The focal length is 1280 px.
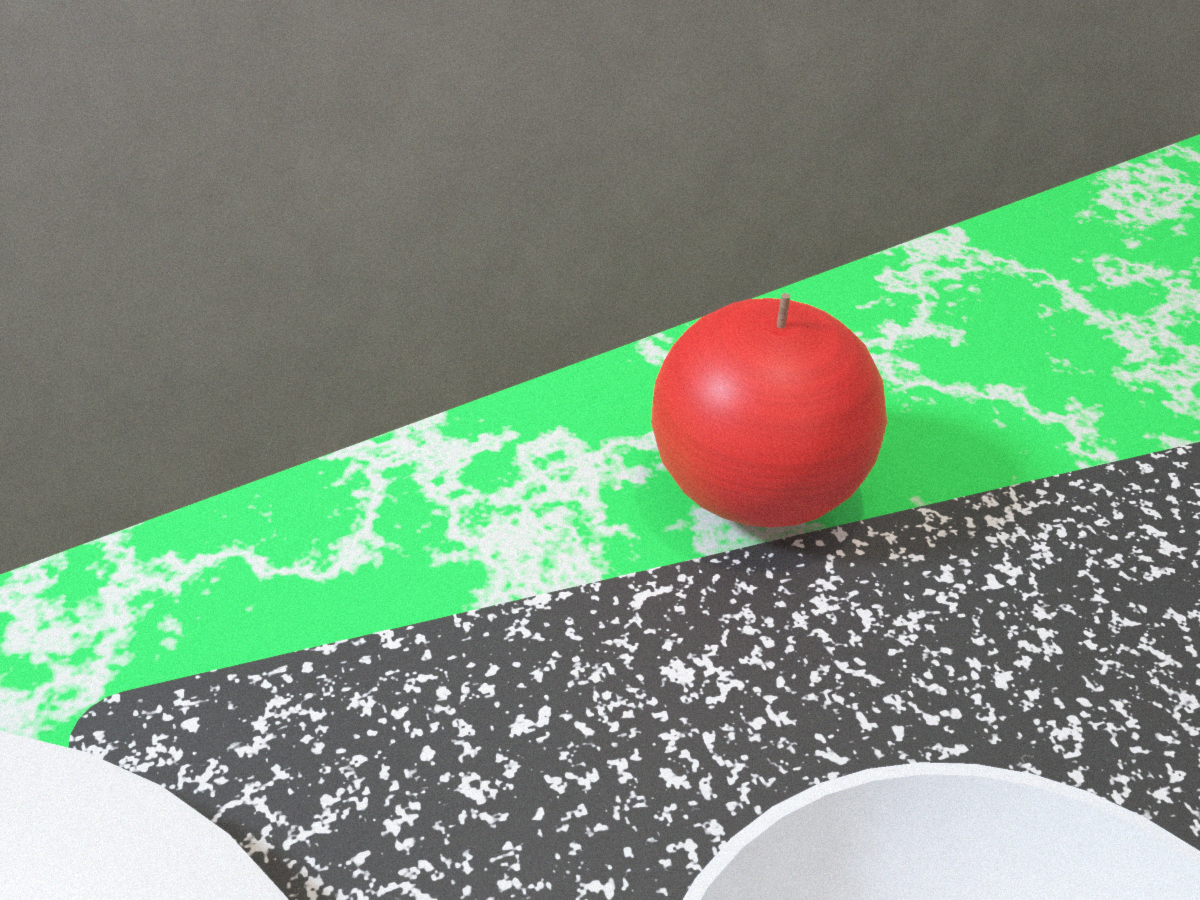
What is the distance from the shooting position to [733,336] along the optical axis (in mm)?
355

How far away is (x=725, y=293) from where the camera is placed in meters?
1.014

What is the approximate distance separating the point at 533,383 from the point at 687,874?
0.620 ft

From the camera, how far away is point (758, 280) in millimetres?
1028

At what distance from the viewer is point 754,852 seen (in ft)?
0.864

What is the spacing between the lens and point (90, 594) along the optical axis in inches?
14.17

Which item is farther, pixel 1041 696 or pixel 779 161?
pixel 779 161

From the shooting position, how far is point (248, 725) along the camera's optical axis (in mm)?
327

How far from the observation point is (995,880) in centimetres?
27.9

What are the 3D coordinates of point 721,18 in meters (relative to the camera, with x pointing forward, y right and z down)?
(0.848, 0.081, -0.286)

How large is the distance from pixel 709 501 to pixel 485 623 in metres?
0.072

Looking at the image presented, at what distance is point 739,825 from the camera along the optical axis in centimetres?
30.9

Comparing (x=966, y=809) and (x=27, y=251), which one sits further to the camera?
(x=27, y=251)

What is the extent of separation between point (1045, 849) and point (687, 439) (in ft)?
0.458

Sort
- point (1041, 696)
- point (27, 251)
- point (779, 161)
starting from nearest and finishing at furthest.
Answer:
point (1041, 696) → point (27, 251) → point (779, 161)

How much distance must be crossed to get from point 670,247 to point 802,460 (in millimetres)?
622

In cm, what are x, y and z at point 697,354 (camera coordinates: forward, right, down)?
(35.7, 2.7, -2.7)

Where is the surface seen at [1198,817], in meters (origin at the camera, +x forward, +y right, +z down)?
(0.315, 0.148, 0.091)

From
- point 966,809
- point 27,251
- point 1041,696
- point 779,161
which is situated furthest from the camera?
point 779,161

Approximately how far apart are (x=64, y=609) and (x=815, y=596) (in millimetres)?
211

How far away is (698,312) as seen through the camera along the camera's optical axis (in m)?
1.010

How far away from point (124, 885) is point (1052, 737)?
0.228 meters
